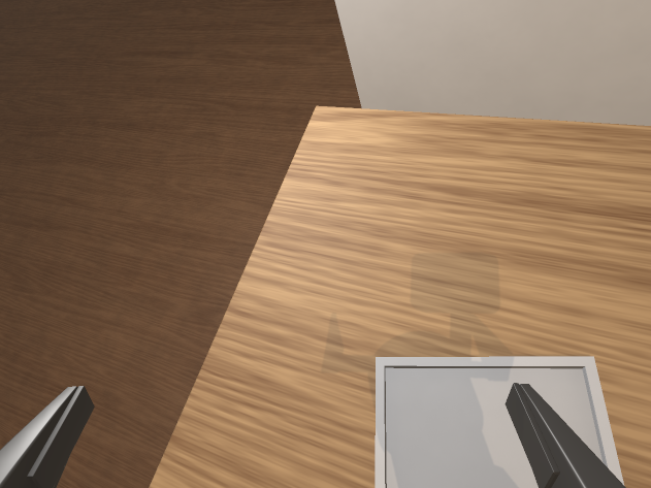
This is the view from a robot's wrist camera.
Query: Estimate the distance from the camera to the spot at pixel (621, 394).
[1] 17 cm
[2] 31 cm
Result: 2
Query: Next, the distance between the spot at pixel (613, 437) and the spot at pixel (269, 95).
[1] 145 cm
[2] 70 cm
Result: 1
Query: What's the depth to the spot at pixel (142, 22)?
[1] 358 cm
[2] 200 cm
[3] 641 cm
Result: 2
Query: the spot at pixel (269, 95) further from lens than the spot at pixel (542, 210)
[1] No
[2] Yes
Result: 2
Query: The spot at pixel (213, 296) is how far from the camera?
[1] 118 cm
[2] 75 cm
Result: 1
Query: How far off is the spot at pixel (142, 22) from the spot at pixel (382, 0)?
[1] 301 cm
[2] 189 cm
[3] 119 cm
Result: 2
